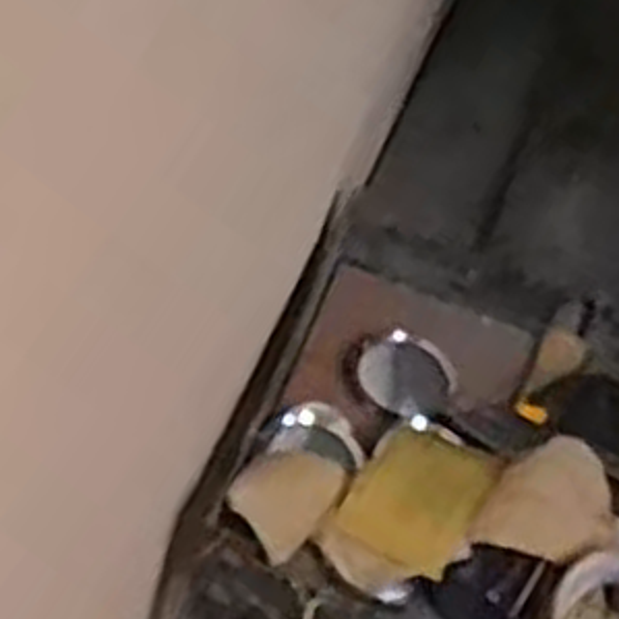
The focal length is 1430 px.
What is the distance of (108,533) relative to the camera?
71.1 centimetres

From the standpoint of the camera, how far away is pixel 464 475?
896 millimetres

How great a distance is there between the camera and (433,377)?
39.67 inches

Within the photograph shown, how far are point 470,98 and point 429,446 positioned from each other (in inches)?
21.05

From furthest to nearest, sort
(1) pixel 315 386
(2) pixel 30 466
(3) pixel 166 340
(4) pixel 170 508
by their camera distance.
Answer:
(1) pixel 315 386, (4) pixel 170 508, (3) pixel 166 340, (2) pixel 30 466

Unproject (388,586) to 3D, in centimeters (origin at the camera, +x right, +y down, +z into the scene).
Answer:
(4.7, 16.5, 86.7)

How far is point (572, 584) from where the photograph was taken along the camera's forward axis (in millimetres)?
882

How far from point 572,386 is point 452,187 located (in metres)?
0.33

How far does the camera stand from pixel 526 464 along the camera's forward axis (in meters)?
0.90

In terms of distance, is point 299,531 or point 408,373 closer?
point 299,531

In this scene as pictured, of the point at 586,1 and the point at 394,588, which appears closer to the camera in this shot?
the point at 394,588

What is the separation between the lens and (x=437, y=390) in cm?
100.2

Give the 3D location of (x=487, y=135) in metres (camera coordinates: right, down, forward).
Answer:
(0.166, -0.162, 1.335)

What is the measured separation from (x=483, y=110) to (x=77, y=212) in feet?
2.74

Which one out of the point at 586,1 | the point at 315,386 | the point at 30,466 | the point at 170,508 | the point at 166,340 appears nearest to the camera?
the point at 30,466

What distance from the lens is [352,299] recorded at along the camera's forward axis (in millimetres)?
1022

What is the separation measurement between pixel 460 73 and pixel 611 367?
1.489ft

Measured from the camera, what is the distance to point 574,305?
41.17 inches

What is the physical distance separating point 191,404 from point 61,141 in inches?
9.65

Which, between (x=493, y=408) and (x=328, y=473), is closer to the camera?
(x=328, y=473)

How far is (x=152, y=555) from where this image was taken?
818 millimetres

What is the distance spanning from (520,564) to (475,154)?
1.777ft

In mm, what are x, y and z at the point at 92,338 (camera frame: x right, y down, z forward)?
(-95, 13, 623)
